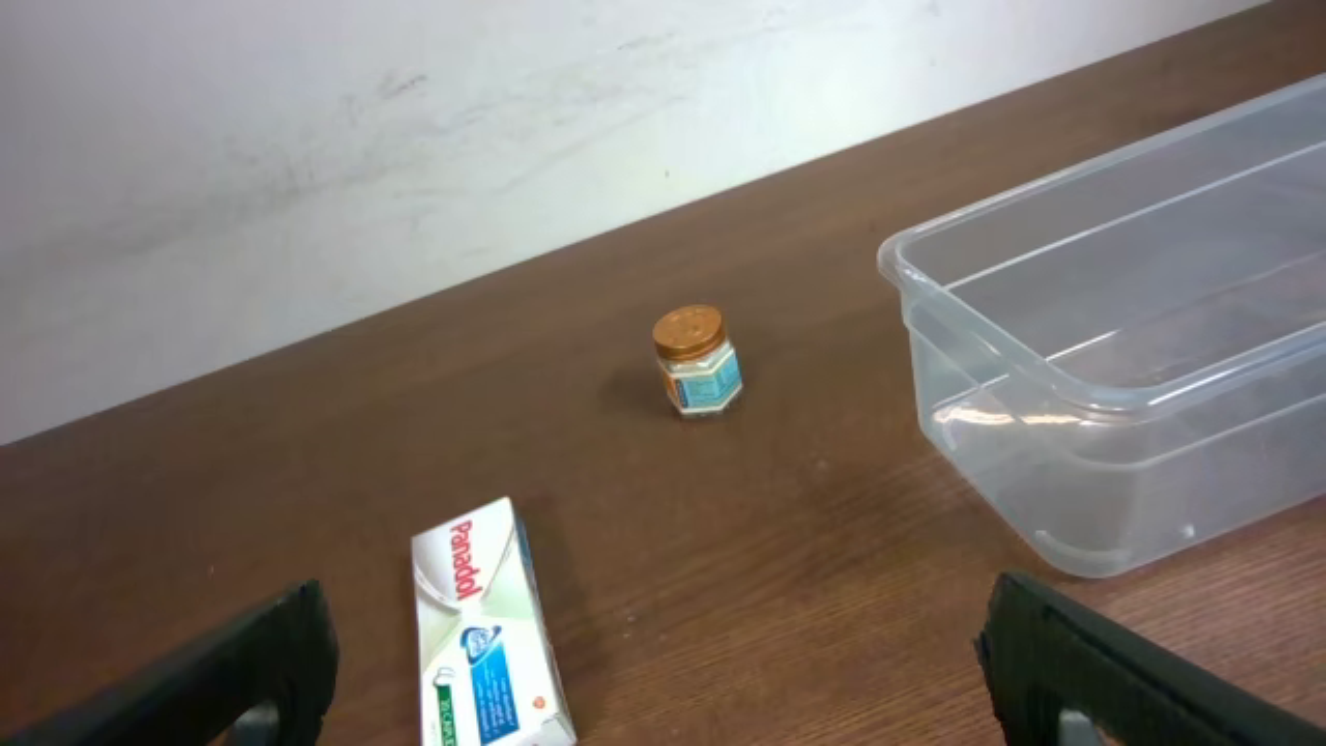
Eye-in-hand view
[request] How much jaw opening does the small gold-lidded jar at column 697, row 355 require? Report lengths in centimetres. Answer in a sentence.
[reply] A gripper closing on the small gold-lidded jar at column 697, row 355 needs an opening of about 4.0 cm.
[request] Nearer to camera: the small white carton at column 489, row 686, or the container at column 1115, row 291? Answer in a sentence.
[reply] Between the container at column 1115, row 291 and the small white carton at column 489, row 686, the nearer to the camera turns out to be the small white carton.
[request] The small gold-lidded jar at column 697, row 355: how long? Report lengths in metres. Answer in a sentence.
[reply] The physical length of the small gold-lidded jar at column 697, row 355 comes to roughly 0.062 m.
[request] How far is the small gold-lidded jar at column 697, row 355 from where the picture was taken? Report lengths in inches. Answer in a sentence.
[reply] The small gold-lidded jar at column 697, row 355 is at a depth of 14.2 in.
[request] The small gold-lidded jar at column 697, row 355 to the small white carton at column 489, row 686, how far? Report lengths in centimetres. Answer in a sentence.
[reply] A straight line from the small gold-lidded jar at column 697, row 355 to the small white carton at column 489, row 686 would be 18.8 cm long.
